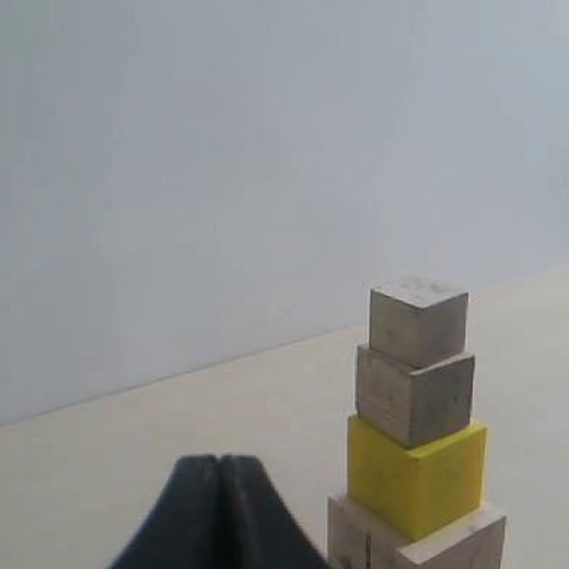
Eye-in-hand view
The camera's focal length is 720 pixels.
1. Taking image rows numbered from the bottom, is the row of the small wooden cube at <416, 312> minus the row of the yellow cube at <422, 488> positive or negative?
positive
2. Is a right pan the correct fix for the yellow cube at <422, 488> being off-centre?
yes
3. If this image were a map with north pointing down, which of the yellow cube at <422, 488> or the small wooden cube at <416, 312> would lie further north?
the yellow cube
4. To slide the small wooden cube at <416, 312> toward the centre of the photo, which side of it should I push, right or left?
right
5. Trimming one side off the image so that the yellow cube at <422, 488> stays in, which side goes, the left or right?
left
